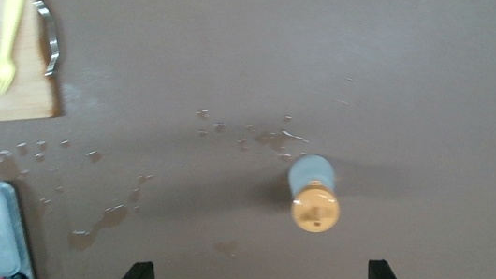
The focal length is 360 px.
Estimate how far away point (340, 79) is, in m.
0.56
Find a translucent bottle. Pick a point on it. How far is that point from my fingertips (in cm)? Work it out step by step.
Where the fingertips would meet: pixel (262, 265), depth ≈ 16.4 cm
Translucent bottle: pixel (314, 209), depth ≈ 41.8 cm
Forward = object depth - fingertip depth = 41.8 - 16.4 = 25.4 cm
Right of the fingertips ≈ 4.3 cm
Down from the fingertips ≈ 2.8 cm
Straight-line distance = √(forward² + right² + down²) = √(25.4² + 4.3² + 2.8²) = 25.9 cm
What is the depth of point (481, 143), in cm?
56.3
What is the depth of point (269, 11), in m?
0.55
